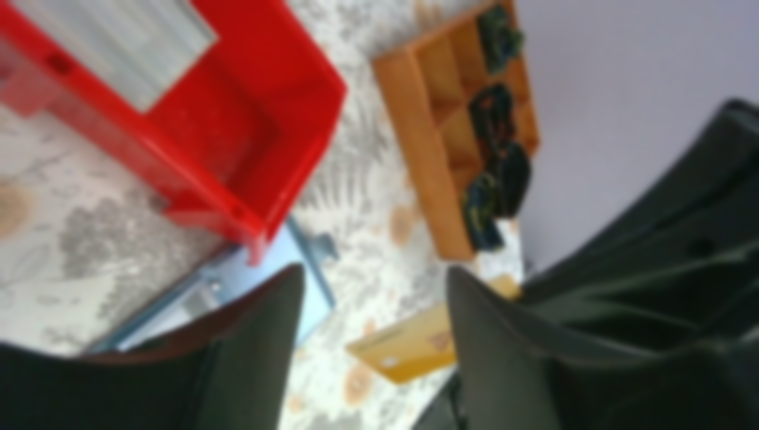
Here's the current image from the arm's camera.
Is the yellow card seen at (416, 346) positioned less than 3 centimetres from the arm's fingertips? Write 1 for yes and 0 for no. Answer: 0
